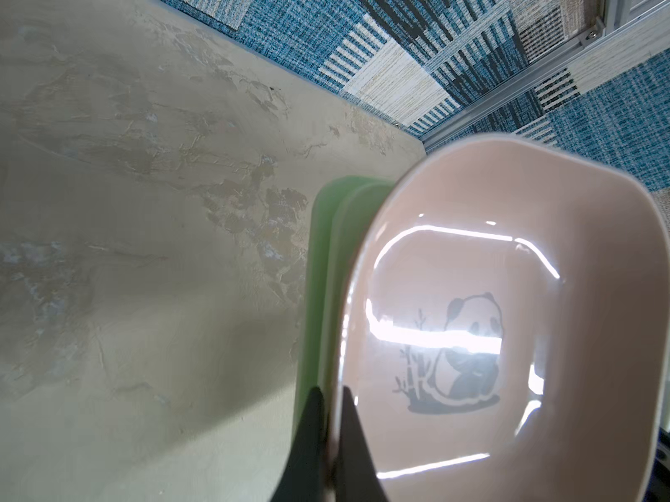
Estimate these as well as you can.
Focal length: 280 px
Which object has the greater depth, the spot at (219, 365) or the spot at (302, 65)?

spot at (302, 65)

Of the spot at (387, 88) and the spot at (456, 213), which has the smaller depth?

spot at (456, 213)

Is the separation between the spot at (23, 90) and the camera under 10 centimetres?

Nope

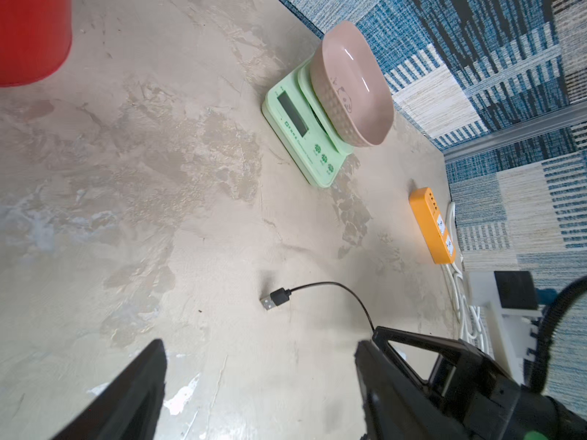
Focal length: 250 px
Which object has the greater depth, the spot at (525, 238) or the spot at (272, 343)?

spot at (525, 238)

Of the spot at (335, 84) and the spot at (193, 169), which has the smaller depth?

spot at (193, 169)

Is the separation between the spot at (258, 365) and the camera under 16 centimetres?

Nope

